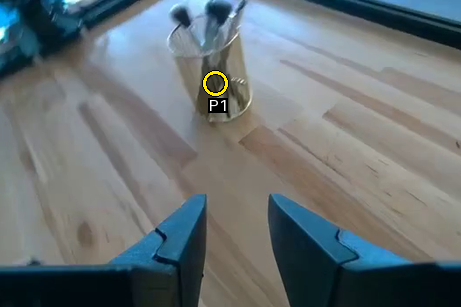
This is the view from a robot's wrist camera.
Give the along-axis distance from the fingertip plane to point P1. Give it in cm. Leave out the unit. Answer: 23.0
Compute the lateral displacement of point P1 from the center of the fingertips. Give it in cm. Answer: left by 1.2
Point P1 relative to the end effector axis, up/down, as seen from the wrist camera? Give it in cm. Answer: up by 2.1
